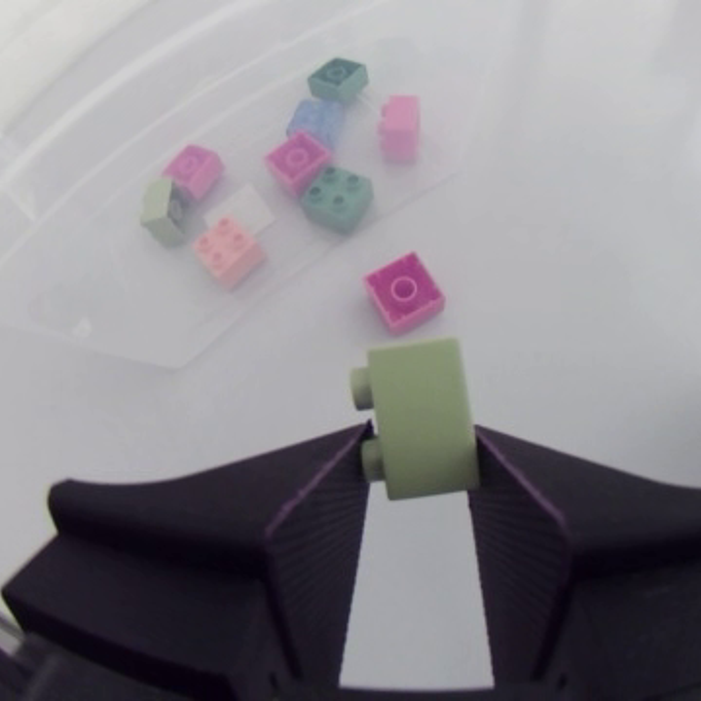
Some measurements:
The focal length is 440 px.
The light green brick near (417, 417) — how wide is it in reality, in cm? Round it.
roughly 2 cm
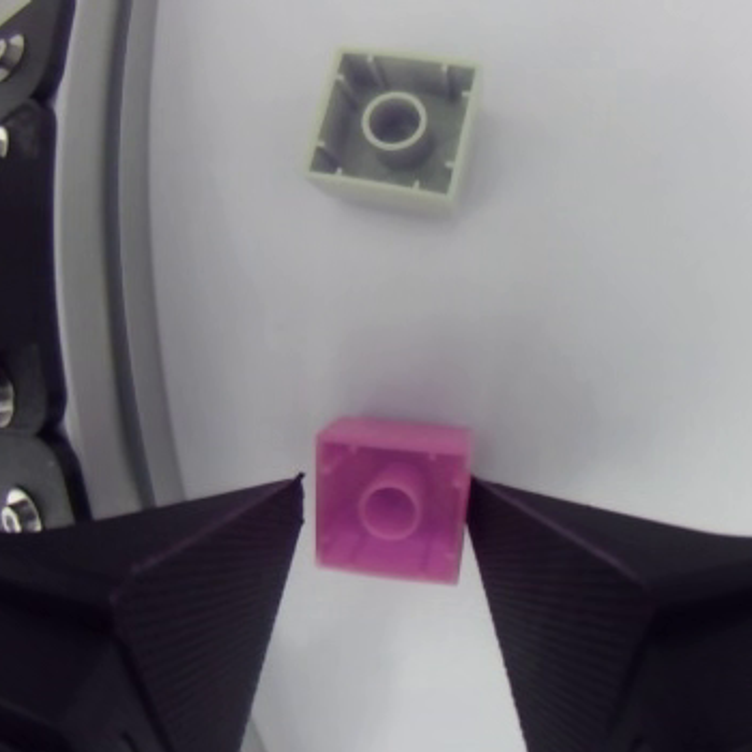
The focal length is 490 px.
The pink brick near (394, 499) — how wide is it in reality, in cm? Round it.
roughly 4 cm
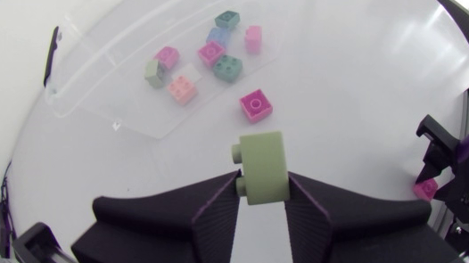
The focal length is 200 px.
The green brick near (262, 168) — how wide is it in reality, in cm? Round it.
roughly 2 cm
